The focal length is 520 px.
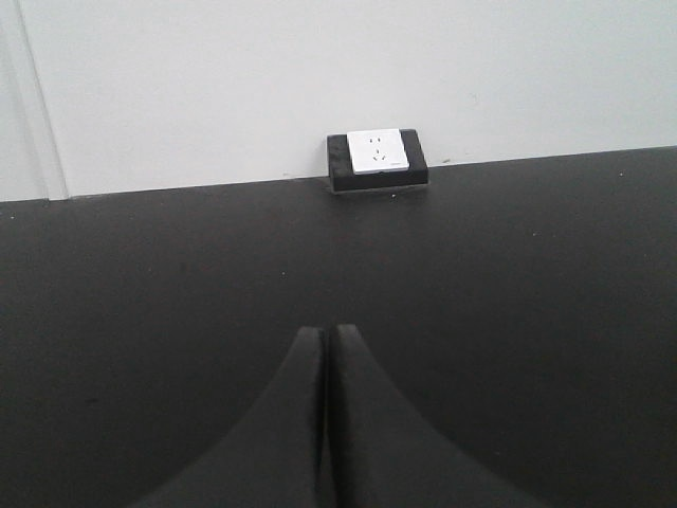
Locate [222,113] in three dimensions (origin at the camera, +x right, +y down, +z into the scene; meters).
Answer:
(-0.166, -0.186, 0.831)

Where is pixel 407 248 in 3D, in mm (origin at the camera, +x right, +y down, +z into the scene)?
(94, 20, 601)

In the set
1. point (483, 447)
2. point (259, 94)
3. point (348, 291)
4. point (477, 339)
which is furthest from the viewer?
point (259, 94)

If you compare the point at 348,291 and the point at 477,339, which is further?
the point at 348,291

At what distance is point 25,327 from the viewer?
48.4 cm

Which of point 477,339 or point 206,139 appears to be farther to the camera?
point 206,139

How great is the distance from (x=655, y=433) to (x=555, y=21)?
2.266ft

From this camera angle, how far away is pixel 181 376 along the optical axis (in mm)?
406

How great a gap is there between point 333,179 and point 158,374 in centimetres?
45.7

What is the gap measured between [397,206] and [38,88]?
0.563 metres

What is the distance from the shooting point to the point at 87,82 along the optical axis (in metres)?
0.791

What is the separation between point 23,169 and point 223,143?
0.317 m

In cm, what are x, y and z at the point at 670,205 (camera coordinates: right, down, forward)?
(44.1, -3.2, 67.5)

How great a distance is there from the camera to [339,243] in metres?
0.626

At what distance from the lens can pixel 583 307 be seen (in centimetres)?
46.6

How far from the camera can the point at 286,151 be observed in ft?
2.842

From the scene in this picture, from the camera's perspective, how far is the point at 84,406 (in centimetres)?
37.8

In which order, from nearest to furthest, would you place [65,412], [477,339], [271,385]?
1. [271,385]
2. [65,412]
3. [477,339]

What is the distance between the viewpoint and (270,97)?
828 millimetres

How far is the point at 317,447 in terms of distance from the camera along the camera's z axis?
0.080 meters

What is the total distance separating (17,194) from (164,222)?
0.304m

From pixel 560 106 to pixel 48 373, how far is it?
2.738 feet

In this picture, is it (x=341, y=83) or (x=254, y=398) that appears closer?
(x=254, y=398)
